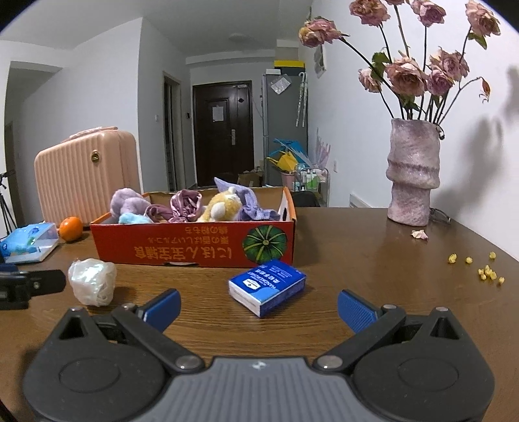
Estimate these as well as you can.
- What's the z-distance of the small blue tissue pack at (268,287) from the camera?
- 24.7 cm
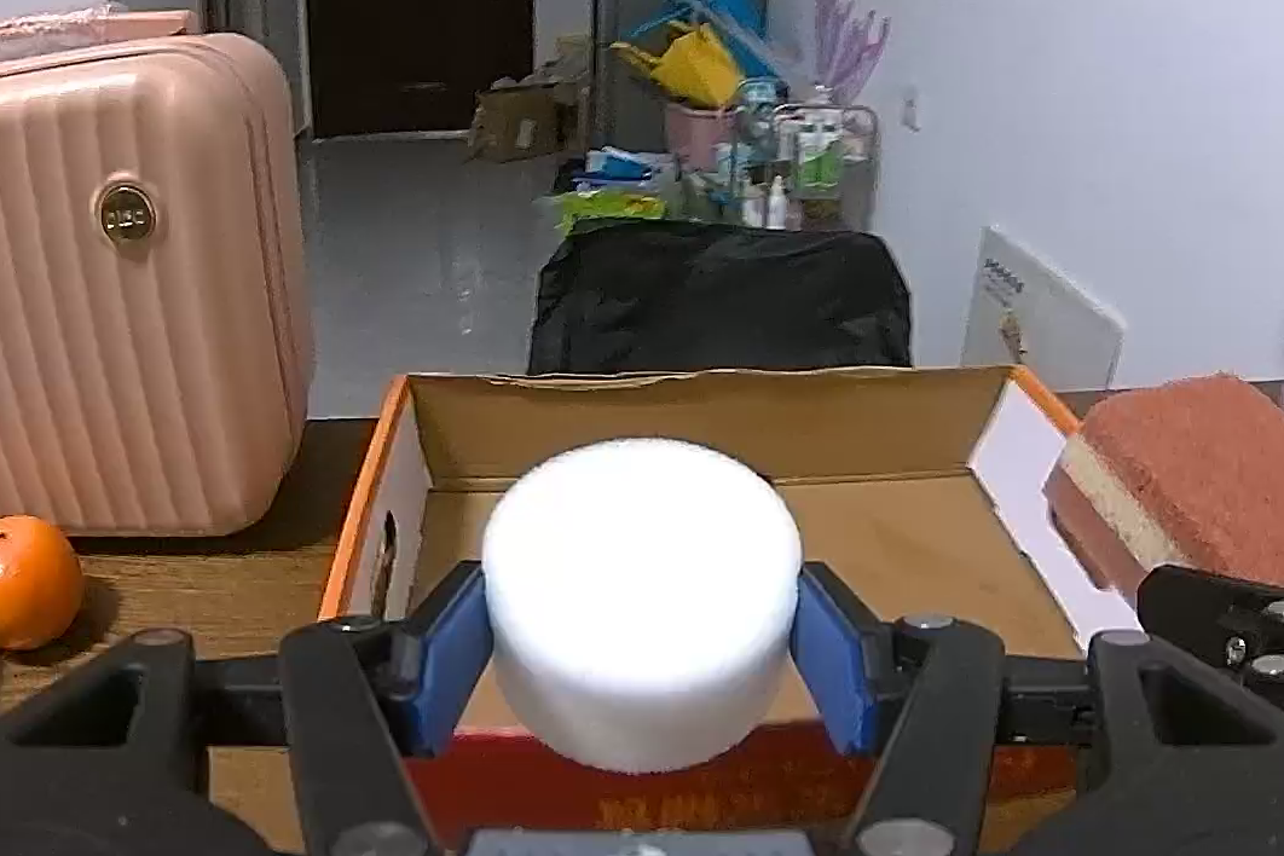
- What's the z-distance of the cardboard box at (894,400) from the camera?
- 46.3 cm
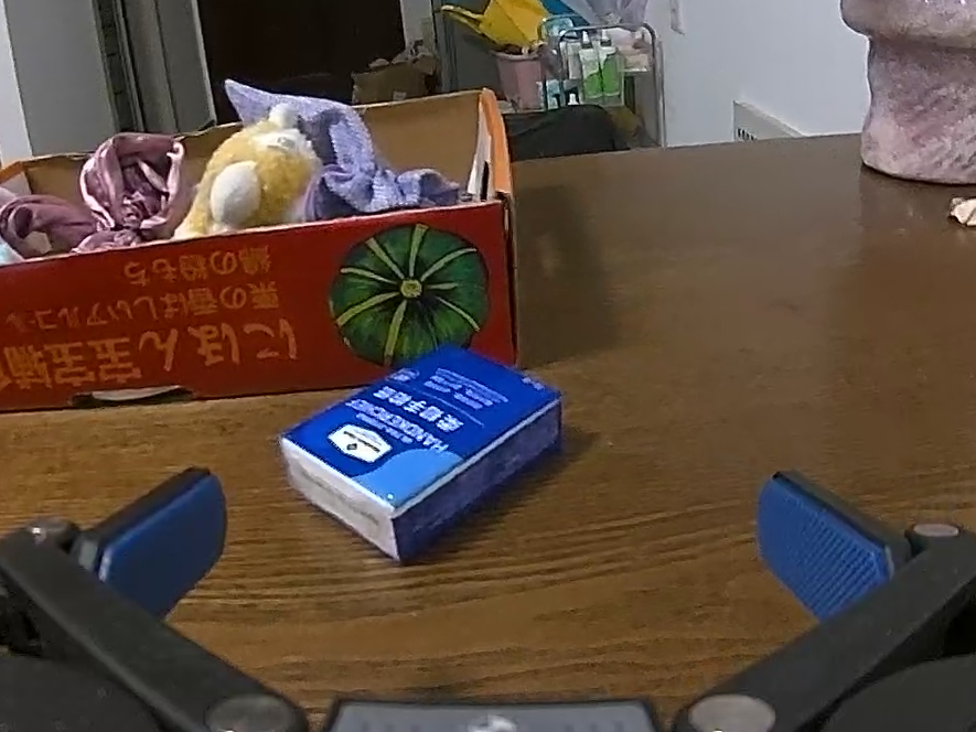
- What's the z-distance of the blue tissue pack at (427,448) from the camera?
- 23.0 cm
